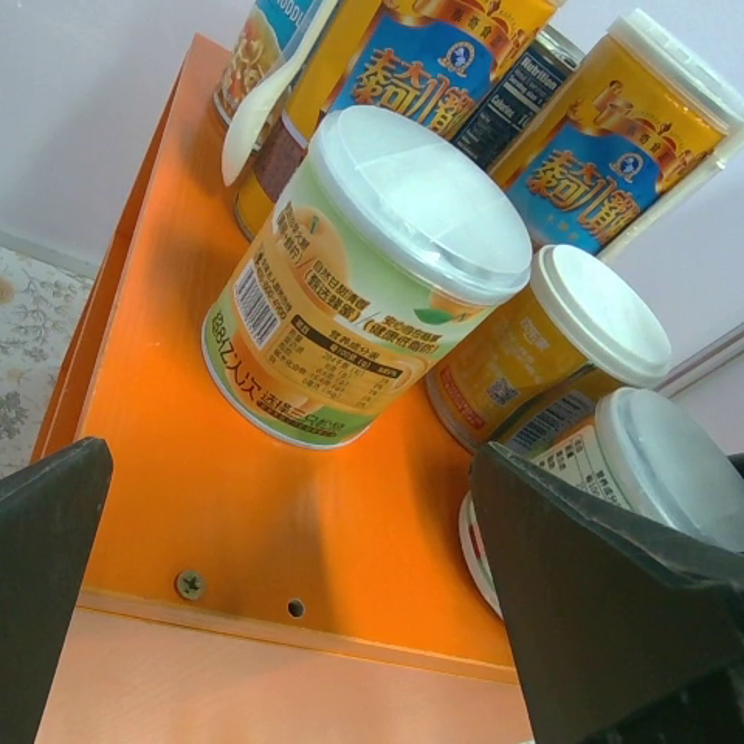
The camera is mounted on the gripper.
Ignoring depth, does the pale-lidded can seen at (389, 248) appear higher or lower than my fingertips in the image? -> Higher.
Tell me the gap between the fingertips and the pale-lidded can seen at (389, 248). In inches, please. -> 2.3 in.
